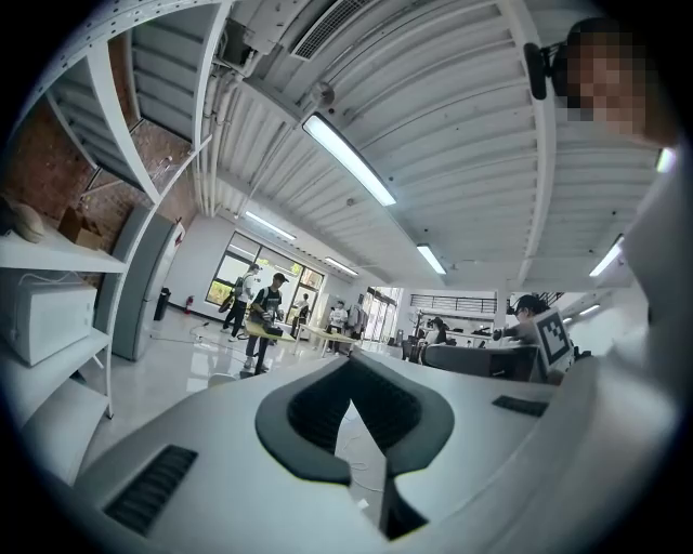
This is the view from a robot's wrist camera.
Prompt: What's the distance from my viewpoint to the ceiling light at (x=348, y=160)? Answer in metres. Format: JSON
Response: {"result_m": 1.28}

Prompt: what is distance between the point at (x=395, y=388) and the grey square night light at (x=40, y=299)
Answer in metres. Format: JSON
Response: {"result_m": null}

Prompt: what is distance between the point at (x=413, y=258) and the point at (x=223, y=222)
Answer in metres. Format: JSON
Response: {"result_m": 4.86}

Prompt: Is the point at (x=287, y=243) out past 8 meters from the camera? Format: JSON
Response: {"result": false}

